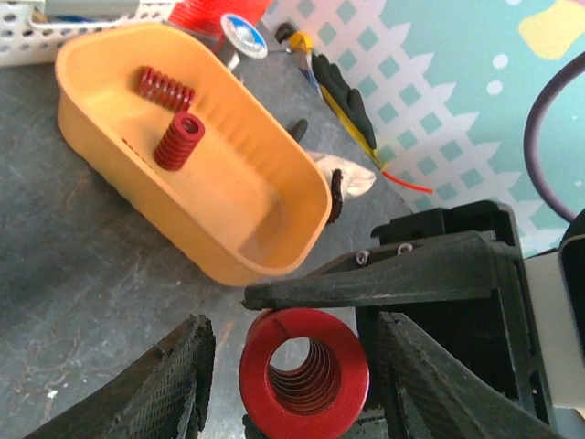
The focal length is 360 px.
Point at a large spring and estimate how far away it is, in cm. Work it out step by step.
Pixel: (157, 87)
Edge pixels: (158, 104), (171, 77)
Size in the image = sqrt((171 - 158)^2 + (104 - 77)^2) = 30 px
Actual size ≈ 2.9 cm
Distance from the camera = focal length * actual size / size in the image = 360 * 2.9 / 30 = 34.8 cm
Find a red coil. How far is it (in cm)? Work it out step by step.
Pixel: (315, 400)
Edge pixels: (239, 373), (367, 373)
Size in the image = 367 - 239 = 128 px
Actual size ≈ 3.0 cm
Distance from the camera = focal length * actual size / size in the image = 360 * 3.0 / 128 = 8.4 cm
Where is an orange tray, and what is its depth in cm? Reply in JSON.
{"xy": [244, 208], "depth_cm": 37.8}
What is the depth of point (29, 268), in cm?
23.6
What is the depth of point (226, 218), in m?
0.356
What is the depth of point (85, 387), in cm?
22.5
